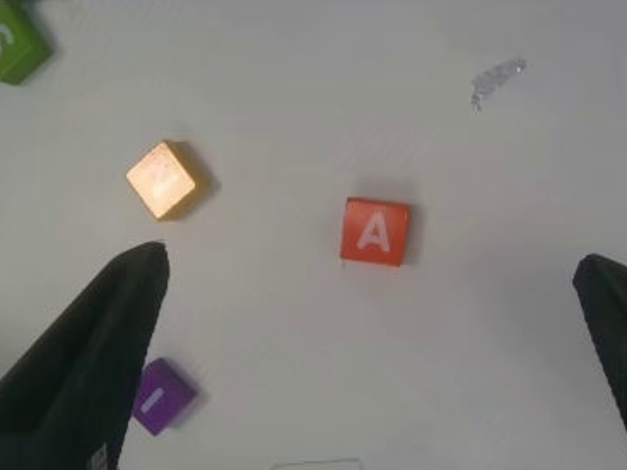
- Judging by the image, how wide do you think the orange block located at (x=375, y=223) is? Measure in millimetres. A rough figure will do. Digits only.
= 30
- How far off is the orange block located at (x=375, y=223) from whoever took this picture? Measure in millimetres. A rough figure will do. Digits only.
= 264
